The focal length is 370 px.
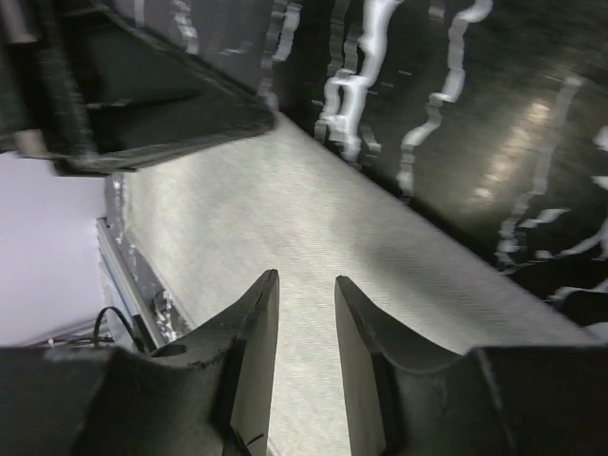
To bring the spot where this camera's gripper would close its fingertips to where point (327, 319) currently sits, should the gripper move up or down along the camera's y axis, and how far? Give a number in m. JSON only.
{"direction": "down", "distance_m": 0.028}

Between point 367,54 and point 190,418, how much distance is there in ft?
0.451

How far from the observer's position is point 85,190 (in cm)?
61.1

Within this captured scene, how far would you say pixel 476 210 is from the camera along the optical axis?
0.124 metres

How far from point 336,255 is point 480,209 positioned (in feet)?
0.250

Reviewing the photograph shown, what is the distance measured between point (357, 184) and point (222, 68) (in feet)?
0.412

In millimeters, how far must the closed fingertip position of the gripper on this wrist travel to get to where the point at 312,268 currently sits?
52

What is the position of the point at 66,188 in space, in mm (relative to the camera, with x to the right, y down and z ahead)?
(-387, -70, 589)

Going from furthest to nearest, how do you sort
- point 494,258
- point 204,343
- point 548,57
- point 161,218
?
point 161,218, point 494,258, point 548,57, point 204,343

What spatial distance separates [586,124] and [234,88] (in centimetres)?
13.6

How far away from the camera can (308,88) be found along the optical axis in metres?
0.173

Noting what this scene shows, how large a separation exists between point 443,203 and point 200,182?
202 mm

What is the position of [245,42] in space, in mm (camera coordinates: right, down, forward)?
(-34, -104, 202)

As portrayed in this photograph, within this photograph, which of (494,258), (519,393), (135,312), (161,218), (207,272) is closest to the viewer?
(519,393)

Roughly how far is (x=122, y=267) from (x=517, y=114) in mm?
602

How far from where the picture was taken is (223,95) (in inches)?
6.70

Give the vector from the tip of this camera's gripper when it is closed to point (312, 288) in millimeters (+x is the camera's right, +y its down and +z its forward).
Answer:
(4, 11, 55)

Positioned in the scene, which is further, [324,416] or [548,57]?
[324,416]

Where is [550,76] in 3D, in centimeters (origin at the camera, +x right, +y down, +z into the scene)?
(6.6, -4.2, 10.0)

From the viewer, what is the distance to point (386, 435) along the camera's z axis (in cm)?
6.4

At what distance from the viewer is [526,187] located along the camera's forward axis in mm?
111

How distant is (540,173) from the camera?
0.107 metres

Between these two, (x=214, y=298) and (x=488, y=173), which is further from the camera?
(x=214, y=298)

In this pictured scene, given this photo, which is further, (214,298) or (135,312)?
(135,312)

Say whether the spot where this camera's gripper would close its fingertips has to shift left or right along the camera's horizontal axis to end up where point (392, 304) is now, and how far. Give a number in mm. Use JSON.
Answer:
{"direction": "right", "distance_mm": 39}

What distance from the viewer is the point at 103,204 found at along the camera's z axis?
65.0 cm

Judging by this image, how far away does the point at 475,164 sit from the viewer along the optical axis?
4.77 inches
